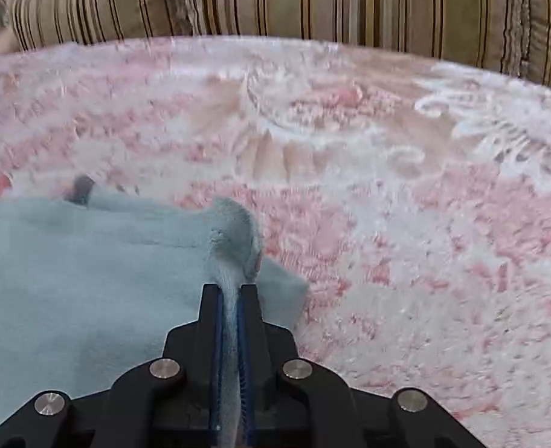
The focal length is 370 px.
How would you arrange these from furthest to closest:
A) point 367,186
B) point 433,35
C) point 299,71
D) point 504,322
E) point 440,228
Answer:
point 433,35, point 299,71, point 367,186, point 440,228, point 504,322

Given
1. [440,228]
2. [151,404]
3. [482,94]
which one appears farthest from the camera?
[482,94]

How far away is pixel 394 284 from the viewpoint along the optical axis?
0.148 meters

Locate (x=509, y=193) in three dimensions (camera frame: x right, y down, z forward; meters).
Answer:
(0.120, -0.013, 0.164)

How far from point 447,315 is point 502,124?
0.420 ft

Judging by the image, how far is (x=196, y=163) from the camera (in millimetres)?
207

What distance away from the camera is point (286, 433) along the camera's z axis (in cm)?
6.7

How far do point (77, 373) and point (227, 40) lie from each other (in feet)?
0.906

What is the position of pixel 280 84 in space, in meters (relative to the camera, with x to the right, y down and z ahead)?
(0.005, -0.093, 0.239)

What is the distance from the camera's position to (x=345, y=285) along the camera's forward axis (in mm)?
152

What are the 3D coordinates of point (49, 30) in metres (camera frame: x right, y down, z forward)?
(-0.477, -0.416, 0.614)

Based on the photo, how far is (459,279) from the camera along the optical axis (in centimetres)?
14.4

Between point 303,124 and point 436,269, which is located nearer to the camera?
point 436,269

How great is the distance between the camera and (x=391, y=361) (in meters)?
0.130

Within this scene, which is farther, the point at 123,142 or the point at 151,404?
the point at 123,142

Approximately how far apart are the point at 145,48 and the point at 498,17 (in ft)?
1.408

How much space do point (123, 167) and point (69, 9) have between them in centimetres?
61.5

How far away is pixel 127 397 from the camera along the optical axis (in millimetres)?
66

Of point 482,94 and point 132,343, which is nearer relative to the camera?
point 132,343

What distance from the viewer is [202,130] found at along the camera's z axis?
0.224m

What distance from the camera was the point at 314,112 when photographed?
0.713ft

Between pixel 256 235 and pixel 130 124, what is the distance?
14.6 centimetres
